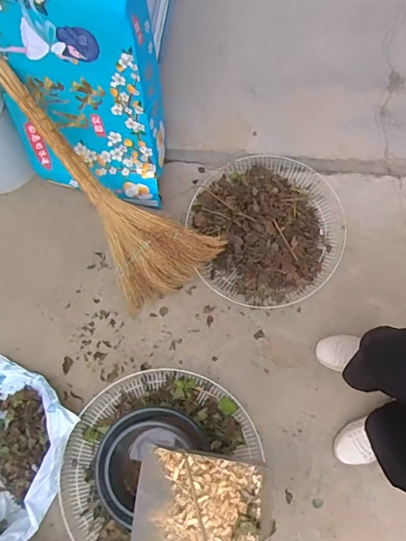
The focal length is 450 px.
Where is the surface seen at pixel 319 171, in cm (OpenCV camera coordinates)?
(32.2, -27.4, 122.1)

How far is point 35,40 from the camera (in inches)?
37.83

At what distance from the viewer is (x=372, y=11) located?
1242 millimetres

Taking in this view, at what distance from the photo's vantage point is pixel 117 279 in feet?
3.933

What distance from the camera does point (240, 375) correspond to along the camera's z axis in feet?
3.741

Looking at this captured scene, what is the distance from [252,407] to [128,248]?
0.510 metres

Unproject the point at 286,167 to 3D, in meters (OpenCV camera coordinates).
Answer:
(0.234, -0.286, 1.234)

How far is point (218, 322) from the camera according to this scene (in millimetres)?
1183

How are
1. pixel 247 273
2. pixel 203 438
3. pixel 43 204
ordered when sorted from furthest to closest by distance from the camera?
pixel 43 204
pixel 247 273
pixel 203 438

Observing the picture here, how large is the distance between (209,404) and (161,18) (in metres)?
1.051

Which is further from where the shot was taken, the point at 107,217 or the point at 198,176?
the point at 198,176

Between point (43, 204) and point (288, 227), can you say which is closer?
point (288, 227)

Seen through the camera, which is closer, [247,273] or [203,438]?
[203,438]

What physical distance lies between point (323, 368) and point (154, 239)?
545 mm

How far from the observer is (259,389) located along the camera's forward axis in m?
1.132

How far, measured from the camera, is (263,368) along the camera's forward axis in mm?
1142

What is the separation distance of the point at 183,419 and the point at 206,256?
40.1 cm

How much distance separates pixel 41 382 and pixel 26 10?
82.4 cm

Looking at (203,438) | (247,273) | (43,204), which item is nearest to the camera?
(203,438)

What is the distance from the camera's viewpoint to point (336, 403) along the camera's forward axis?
111.9cm

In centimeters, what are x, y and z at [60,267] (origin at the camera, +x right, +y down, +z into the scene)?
(-39.1, -0.7, 127.0)

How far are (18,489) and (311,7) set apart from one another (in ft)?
4.835

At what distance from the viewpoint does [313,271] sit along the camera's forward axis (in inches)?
45.49
